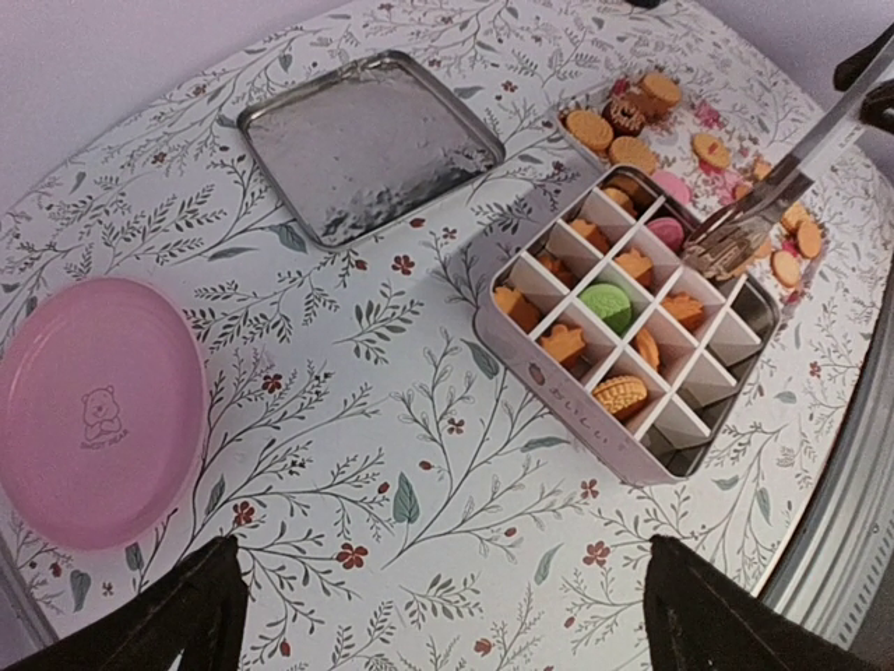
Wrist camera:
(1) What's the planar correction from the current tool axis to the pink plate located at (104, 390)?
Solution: left by 9.8 inches, down by 3.0 inches
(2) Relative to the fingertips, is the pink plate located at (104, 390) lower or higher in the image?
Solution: higher
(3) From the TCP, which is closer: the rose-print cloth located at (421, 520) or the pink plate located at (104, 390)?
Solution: rose-print cloth
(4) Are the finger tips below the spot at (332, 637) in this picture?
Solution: no
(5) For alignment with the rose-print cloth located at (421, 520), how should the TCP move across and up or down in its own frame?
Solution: left by 0.6 inches, down by 5.8 inches
